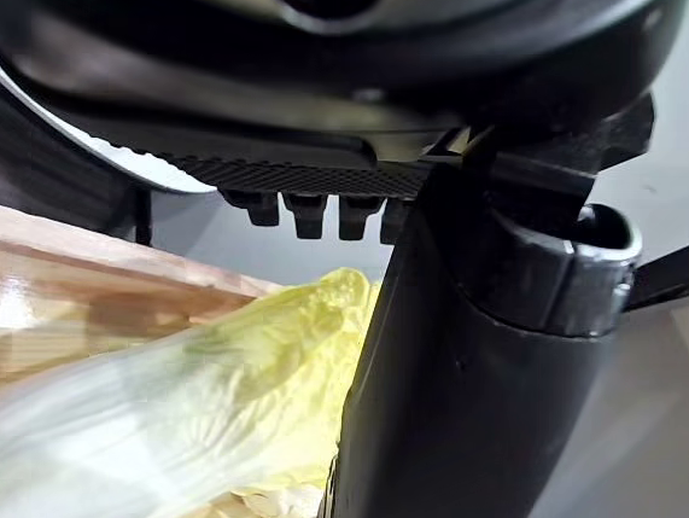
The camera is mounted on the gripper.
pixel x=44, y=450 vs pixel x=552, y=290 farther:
pixel x=44, y=450
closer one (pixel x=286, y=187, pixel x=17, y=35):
pixel x=17, y=35
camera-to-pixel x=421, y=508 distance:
6.1 cm
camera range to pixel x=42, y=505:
11.7 cm
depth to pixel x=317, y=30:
4.2 cm
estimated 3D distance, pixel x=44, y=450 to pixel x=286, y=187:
13.0 cm
